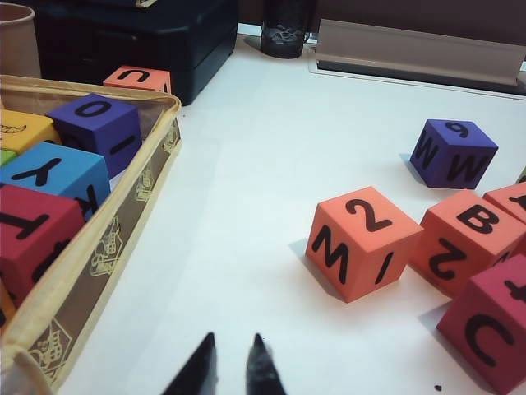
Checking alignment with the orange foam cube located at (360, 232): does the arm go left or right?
right

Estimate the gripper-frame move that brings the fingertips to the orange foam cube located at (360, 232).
right 0.065 m / down 0.053 m / forward 0.130 m

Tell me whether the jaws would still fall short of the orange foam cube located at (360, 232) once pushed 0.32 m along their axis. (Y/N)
N

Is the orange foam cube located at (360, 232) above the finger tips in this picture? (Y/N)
Y

